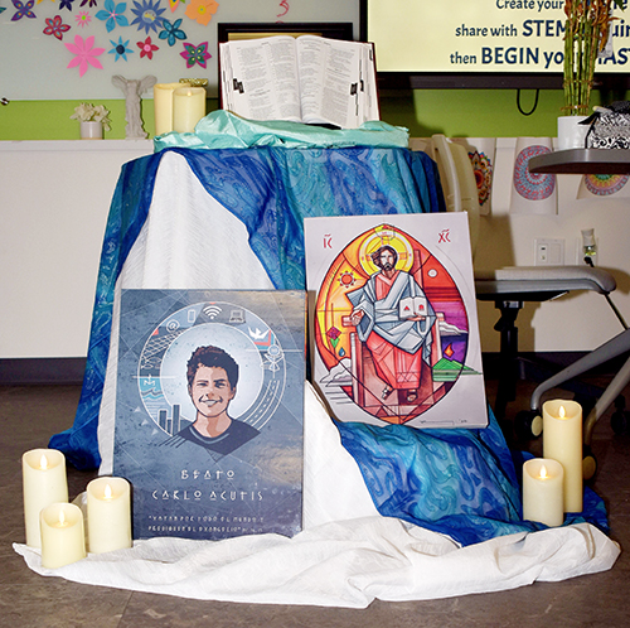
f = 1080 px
(1) does the tall candle at (566, 447) exceed 4 m in distance from the camera
Write 1 for yes and 0 for no.
Solution: 0
(2) What's farther from the viewpoint: the paper flower cutout at (85, 54) or the book page at (329, 81)? Reply in plain English.
Solution: Of the paper flower cutout at (85, 54) and the book page at (329, 81), the more remote from the camera is the paper flower cutout.
(3) How far does the open book at (300, 80) lie from the point of view of this shot? Reply in plain English.
Solution: The z-distance from the camera to the open book at (300, 80) is 2.68 m.
(4) Let me check the distance from the book page at (329, 81) to the tall candle at (566, 447). Reply in plain English.
Solution: The vector from the book page at (329, 81) to the tall candle at (566, 447) has a length of 1.08 m.
(5) Which is at a greater distance from the camera, the surface at (363, 416) or the surface at (484, 186)? Reply in plain English.
Solution: Of the surface at (363, 416) and the surface at (484, 186), the camera is farther from the surface at (484, 186).
(6) The surface at (538, 498) is how far from the camera? Reply in plain English.
Solution: The photo places the surface at (538, 498) at a depth of 2.15 m.
